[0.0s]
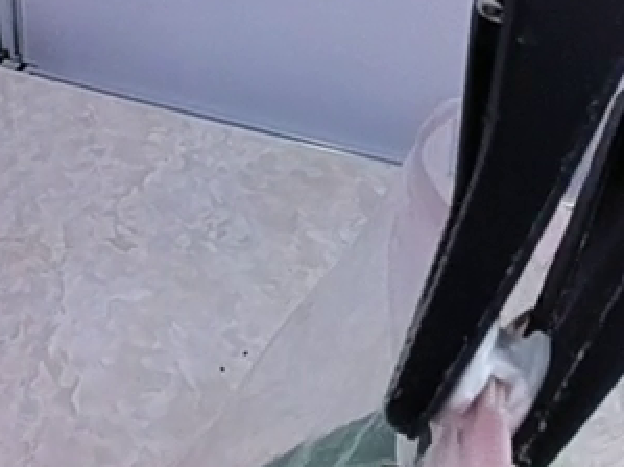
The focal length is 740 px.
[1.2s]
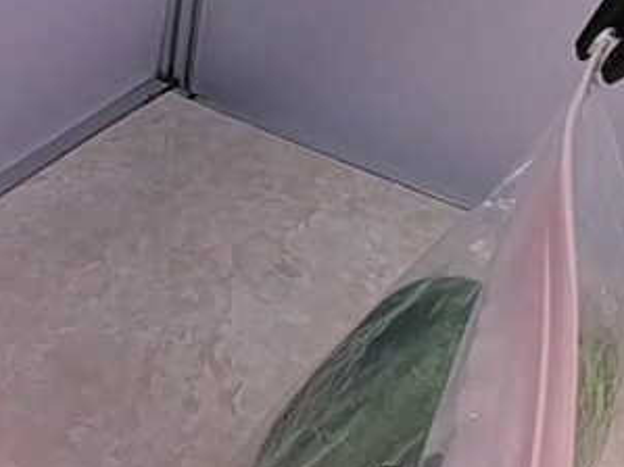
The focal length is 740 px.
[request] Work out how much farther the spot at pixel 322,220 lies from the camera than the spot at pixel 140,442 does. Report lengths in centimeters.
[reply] 21cm.
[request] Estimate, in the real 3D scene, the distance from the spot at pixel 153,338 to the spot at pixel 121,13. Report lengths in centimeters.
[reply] 37cm.
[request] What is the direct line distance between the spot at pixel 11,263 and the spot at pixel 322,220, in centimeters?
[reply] 26cm.
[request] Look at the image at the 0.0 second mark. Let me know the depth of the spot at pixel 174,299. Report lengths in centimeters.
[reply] 50cm.
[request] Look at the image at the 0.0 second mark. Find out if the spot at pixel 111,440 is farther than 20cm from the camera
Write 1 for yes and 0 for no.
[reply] 1
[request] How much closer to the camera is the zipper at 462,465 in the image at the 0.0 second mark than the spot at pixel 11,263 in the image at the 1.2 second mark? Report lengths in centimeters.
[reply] 44cm.
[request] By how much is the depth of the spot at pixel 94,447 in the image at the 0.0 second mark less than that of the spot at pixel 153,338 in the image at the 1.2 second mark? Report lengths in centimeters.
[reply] 10cm.
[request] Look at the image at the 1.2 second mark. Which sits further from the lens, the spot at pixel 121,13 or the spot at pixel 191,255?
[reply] The spot at pixel 121,13.
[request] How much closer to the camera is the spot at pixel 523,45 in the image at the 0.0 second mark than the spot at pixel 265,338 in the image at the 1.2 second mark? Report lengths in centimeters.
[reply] 45cm.
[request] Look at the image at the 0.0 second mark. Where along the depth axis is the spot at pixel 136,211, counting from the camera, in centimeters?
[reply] 56cm.
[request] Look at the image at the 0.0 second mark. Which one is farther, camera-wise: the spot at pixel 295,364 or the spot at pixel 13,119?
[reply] The spot at pixel 13,119.
